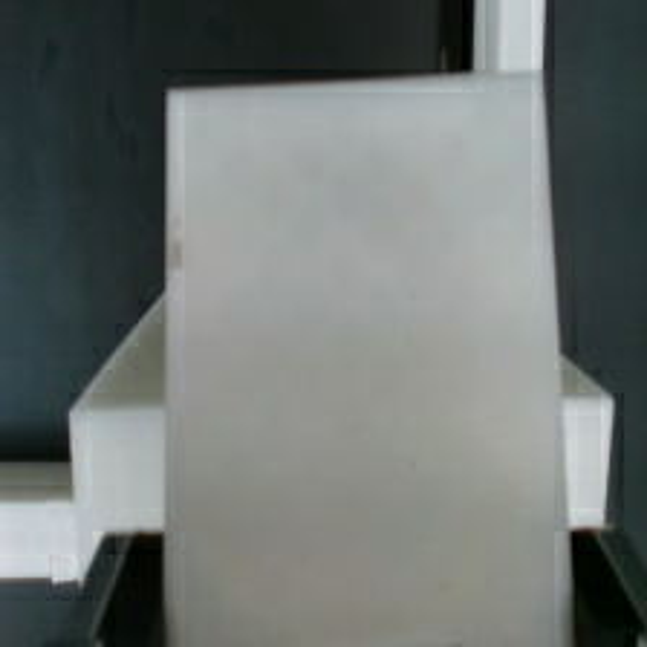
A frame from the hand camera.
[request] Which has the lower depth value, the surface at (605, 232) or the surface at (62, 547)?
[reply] surface at (62, 547)
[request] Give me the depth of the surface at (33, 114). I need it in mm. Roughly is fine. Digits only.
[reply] 215
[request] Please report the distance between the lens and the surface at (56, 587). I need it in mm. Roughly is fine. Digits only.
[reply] 235
